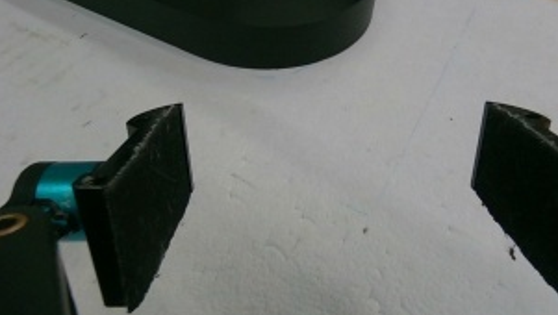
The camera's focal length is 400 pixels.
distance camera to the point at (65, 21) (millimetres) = 269
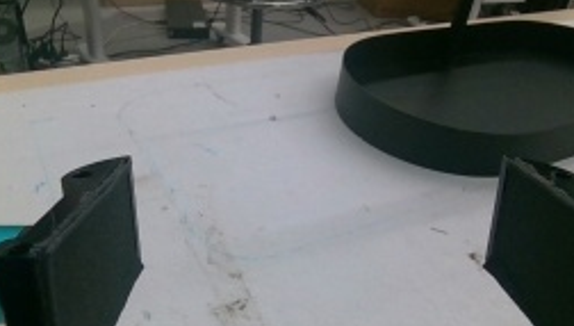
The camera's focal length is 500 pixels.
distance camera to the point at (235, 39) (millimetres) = 2075
